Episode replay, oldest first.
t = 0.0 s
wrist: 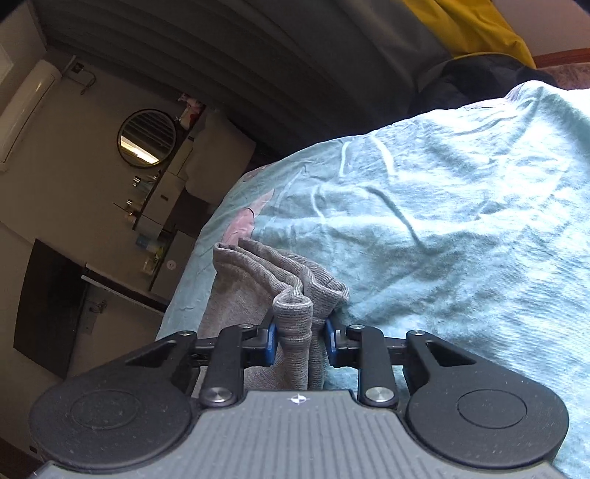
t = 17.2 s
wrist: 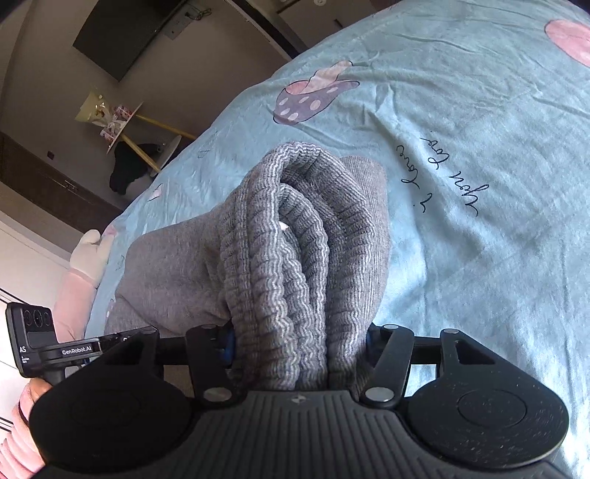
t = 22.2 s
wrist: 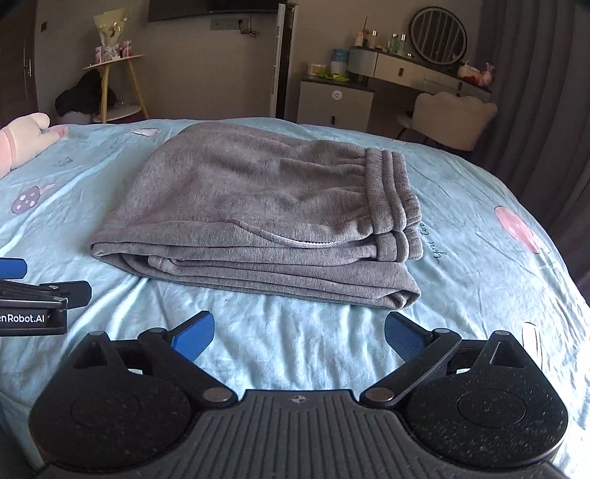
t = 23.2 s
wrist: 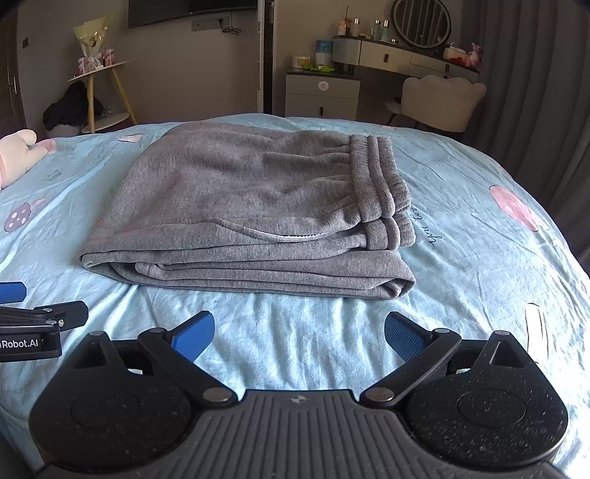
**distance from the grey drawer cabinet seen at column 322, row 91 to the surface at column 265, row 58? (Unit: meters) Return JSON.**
{"answer_m": 0.40}

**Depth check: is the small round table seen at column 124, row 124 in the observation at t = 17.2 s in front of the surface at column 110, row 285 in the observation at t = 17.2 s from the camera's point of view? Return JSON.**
{"answer": false}

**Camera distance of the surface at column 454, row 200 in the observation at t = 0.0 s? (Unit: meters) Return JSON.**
{"answer_m": 0.13}

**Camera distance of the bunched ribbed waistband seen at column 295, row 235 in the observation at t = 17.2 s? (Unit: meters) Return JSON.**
{"answer_m": 0.11}

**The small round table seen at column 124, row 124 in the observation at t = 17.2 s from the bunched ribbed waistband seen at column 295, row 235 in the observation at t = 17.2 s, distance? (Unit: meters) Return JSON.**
{"answer_m": 1.95}

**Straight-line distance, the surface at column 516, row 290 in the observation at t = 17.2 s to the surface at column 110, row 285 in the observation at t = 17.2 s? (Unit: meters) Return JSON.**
{"answer_m": 0.76}

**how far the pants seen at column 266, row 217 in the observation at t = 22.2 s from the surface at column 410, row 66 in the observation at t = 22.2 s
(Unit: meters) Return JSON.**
{"answer_m": 1.44}

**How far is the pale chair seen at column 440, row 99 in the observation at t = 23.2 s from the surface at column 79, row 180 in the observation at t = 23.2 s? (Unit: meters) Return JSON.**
{"answer_m": 1.41}

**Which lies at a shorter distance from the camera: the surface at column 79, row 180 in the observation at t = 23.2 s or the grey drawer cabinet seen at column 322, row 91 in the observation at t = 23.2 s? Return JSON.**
{"answer": "surface at column 79, row 180 in the observation at t = 23.2 s"}

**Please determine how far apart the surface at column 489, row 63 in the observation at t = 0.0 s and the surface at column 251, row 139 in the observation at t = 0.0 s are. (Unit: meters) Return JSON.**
{"answer_m": 1.21}

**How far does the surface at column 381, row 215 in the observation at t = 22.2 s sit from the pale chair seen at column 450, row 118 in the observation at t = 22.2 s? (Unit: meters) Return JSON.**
{"answer_m": 1.24}

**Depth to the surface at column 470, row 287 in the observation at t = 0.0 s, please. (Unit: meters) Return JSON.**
{"answer_m": 0.10}

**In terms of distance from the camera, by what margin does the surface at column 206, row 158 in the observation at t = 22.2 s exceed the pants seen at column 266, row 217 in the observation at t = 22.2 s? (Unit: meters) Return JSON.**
{"answer_m": 0.08}

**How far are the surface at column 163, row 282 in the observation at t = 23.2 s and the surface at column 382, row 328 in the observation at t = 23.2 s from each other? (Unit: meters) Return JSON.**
{"answer_m": 0.20}

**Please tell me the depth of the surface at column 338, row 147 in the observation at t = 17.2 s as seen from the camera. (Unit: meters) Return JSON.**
{"answer_m": 0.24}

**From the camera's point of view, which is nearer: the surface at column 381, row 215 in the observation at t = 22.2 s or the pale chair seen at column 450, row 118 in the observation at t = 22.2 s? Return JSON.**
{"answer": "surface at column 381, row 215 in the observation at t = 22.2 s"}

